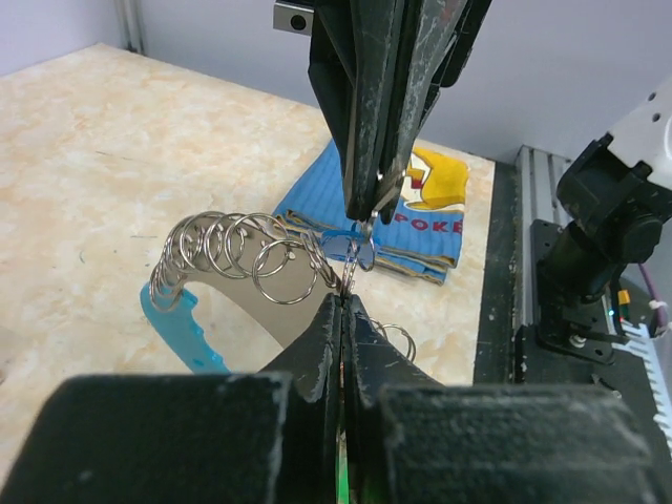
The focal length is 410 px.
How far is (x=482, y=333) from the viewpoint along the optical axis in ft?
1.30

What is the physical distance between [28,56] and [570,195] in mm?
754

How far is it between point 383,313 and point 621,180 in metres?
0.22

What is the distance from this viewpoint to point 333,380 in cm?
7.8

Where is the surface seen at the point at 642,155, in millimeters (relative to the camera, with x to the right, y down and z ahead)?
(229, -74, 308)

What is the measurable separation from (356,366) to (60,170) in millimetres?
496

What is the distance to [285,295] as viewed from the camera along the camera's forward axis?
157 mm

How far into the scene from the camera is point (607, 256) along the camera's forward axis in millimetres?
351

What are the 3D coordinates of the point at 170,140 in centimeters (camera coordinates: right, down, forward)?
(-22.0, -14.5, 52.5)

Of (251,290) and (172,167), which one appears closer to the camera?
(251,290)

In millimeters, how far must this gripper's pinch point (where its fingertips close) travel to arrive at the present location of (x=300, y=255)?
24

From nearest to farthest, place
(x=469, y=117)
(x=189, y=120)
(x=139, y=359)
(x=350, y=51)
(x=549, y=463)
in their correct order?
(x=549, y=463)
(x=350, y=51)
(x=139, y=359)
(x=189, y=120)
(x=469, y=117)

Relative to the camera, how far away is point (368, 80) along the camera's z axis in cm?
10.8

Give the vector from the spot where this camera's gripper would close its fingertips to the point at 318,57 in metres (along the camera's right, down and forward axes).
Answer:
(-0.010, -0.094, 0.007)

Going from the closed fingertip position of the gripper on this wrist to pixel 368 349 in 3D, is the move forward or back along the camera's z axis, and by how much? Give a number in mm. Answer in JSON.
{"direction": "back", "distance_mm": 56}

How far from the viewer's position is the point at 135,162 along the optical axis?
48.1 centimetres

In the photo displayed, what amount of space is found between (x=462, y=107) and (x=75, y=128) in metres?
0.56

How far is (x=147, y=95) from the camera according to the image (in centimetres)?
60.4

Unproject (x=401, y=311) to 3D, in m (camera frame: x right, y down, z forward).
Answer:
(0.056, 0.055, 0.382)

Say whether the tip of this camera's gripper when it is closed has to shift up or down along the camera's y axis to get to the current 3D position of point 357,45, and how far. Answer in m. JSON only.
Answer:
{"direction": "up", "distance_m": 0.074}

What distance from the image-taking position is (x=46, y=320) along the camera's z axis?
318 mm

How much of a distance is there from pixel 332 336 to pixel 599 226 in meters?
0.32

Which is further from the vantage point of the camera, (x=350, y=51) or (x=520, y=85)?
(x=520, y=85)

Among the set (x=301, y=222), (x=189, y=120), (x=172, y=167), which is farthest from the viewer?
(x=189, y=120)

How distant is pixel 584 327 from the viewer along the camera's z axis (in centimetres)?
37.5

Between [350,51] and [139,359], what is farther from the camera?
[139,359]

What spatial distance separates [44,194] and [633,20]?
2.397ft
